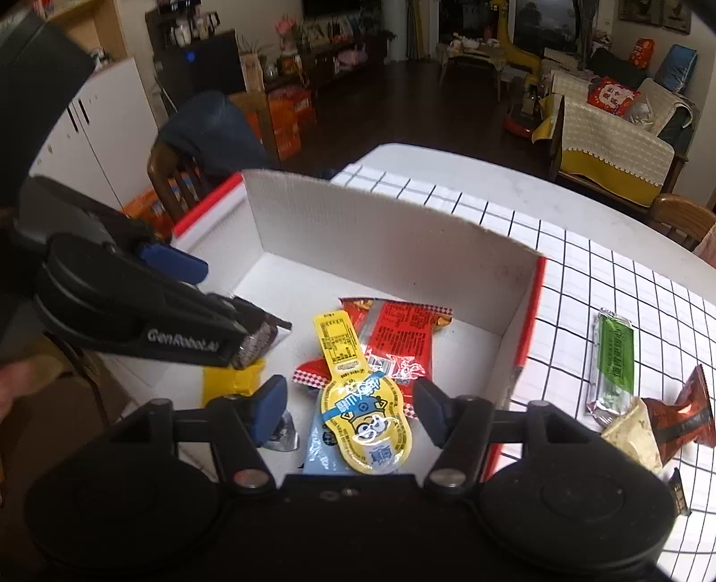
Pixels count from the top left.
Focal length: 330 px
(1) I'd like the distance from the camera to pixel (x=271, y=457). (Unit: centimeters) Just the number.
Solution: 23.9
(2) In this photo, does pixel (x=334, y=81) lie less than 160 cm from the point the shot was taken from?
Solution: no
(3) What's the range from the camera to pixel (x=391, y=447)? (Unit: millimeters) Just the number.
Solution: 194
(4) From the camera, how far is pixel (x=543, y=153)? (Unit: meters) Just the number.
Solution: 1.834
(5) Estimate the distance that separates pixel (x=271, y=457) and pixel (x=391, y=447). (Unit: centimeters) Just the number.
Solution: 10.3
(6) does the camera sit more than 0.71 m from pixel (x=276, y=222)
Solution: no
